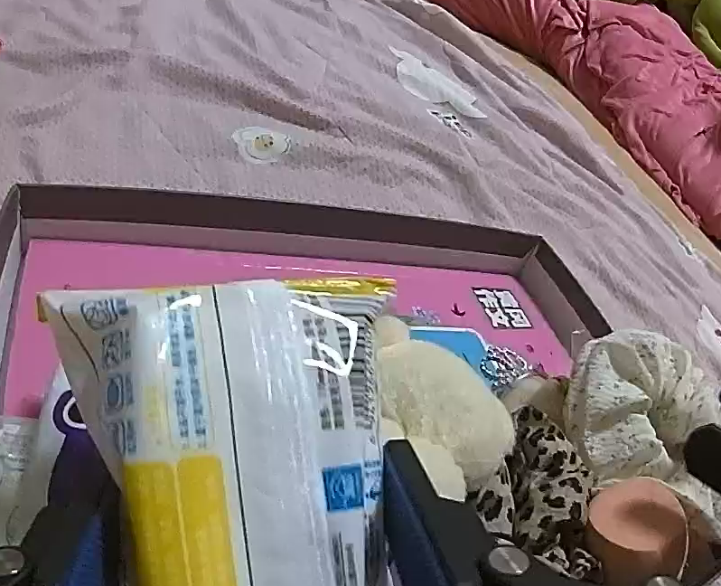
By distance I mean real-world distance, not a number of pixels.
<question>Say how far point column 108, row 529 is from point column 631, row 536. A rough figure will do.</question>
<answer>Looks like 16 cm.</answer>
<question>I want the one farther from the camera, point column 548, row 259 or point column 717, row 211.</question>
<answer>Point column 717, row 211 is deeper.</answer>
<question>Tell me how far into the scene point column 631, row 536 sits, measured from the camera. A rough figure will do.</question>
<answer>Roughly 16 cm.</answer>
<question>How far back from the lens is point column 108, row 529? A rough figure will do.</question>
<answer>I'd estimate 8 cm.</answer>
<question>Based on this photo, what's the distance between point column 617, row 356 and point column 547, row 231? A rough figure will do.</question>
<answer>20 cm or so.</answer>
